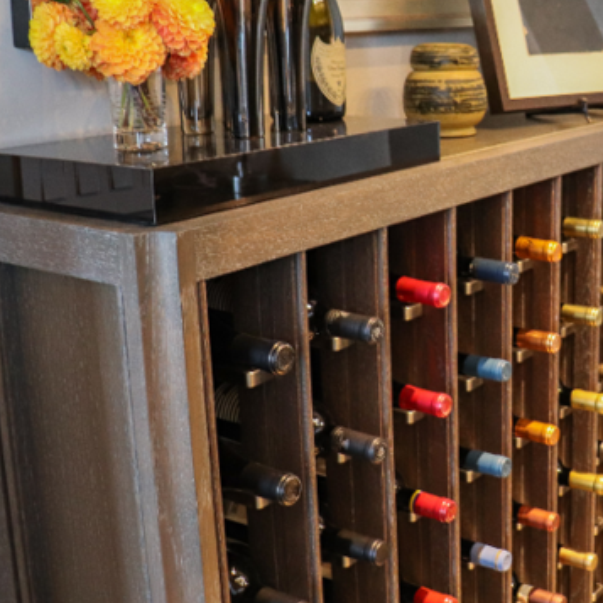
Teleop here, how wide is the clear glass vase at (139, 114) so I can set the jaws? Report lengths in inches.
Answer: Approximately 3.0 inches.
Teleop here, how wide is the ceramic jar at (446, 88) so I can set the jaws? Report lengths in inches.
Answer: Approximately 4.8 inches.
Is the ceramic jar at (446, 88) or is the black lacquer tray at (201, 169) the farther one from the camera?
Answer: The ceramic jar, it's more distant.
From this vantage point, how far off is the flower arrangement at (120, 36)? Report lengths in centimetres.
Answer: Close to 159.9 centimetres.
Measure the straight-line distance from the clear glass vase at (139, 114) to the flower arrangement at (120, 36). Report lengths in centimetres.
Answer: Close to 10.0 centimetres.
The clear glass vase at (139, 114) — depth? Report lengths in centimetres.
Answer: 165.6 centimetres from the camera.
